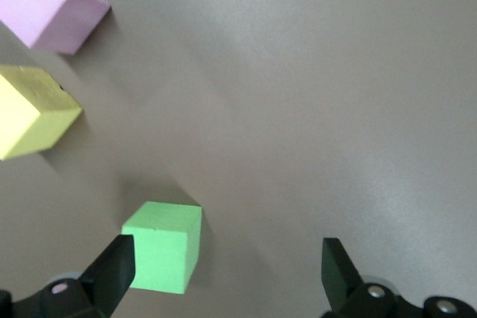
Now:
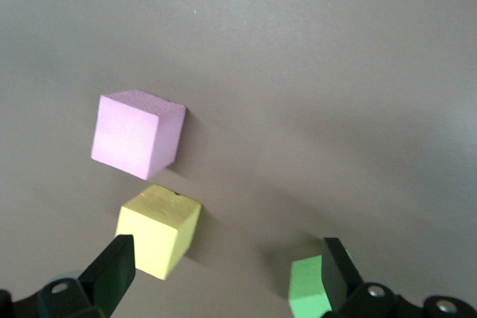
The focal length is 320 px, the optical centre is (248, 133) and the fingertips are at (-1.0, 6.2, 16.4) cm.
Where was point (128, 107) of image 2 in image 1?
out of view
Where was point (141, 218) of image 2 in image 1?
[7, 85]
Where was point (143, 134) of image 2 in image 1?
out of view
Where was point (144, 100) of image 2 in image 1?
out of view
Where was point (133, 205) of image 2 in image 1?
[3, 70]
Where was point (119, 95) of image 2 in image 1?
out of view
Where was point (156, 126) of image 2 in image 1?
out of view
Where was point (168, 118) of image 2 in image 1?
[84, 1]
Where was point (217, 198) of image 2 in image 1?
[101, 110]
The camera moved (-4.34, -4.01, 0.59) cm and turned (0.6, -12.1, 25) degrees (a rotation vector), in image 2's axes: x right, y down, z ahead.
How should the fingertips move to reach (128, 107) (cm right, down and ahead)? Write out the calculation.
In image 1: out of view, so can't triangulate
Estimated depth ≈ 28.5 cm
Right of the camera = (x − centre x) × depth ÷ focal length = (128 − 248) × 28.5 ÷ 320 = -10.7 cm
Down from the camera = (y − centre y) × depth ÷ focal length = (107 − 133) × 28.5 ÷ 320 = -2.3 cm
From the fingertips = (right, down, depth) − fingertips = (-10.7, -2.3, 28.5) − (-1.0, 6.2, 16.4) = (-9.7, -8.5, 12.1) cm
If I closed now, would that point be between the fingertips? no
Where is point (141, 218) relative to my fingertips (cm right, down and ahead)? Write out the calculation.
In image 1: (7, 85)
Lens distortion: small
Corrected for the turn = (7, 85) rotated by (-0.6, 12.1, -25) degrees = (101, 174)
Disparity in y = 174 − 218 = -44 px
Pixels from centre = 174 − 133 = 41 px
Depth = (focal length × move down − pixels from centre × move ahead) ÷ disparity = (320 × (-4.01) − 41 × 0.59) ÷ (-44) = (-1283.2 − 24.19) ÷ (-44) = -1307.39 ÷ (-44) = 29.7 cm
Right of the camera ≈ -10.1 cm
Down from the camera ≈ 8.0 cm
From the fingertips = (right, down, depth) − fingertips = (-10.1, 8.0, 29.7) − (-1.0, 6.2, 16.4) = (-9.1, 1.8, 13.3) cm
If I closed now, would that point be between the fingertips? no
